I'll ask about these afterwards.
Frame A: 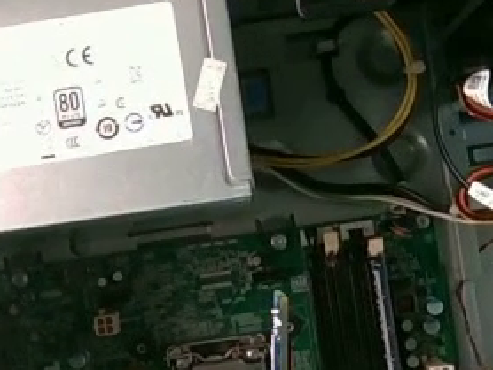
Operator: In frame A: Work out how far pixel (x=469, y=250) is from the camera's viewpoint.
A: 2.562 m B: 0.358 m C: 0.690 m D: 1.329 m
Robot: B
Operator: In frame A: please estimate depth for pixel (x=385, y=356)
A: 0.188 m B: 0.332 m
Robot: B
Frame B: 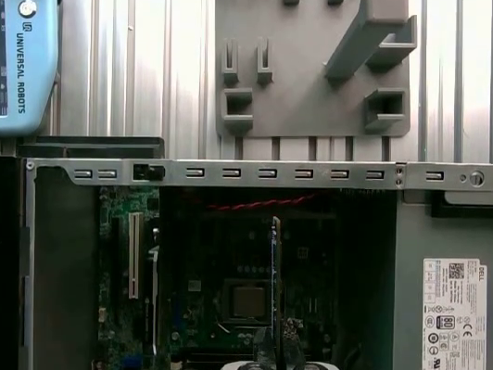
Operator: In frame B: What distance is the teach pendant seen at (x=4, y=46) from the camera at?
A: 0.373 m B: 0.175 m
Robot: A
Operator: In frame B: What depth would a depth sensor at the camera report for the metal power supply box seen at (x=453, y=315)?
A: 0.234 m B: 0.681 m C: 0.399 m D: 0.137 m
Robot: A
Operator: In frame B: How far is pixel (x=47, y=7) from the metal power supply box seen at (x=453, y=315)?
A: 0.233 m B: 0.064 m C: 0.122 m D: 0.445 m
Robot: D
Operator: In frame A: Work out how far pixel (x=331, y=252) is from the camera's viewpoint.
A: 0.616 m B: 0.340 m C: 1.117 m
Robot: B
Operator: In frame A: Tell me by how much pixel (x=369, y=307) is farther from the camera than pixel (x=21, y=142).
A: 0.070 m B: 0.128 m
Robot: B
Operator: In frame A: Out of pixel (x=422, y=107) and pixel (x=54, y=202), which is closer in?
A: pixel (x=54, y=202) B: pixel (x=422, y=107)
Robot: A
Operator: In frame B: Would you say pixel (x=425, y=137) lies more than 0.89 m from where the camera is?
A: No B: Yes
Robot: A
